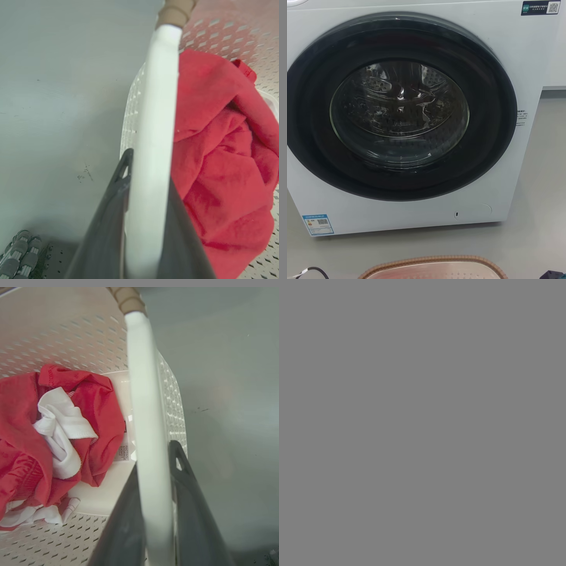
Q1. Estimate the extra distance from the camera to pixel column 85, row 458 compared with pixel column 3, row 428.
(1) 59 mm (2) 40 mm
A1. (2) 40 mm

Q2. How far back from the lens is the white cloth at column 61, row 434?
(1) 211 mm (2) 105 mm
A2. (1) 211 mm

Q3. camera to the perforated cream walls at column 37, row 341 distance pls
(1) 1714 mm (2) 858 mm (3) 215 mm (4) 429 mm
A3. (3) 215 mm

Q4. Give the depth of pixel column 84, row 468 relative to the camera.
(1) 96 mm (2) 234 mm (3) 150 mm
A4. (2) 234 mm

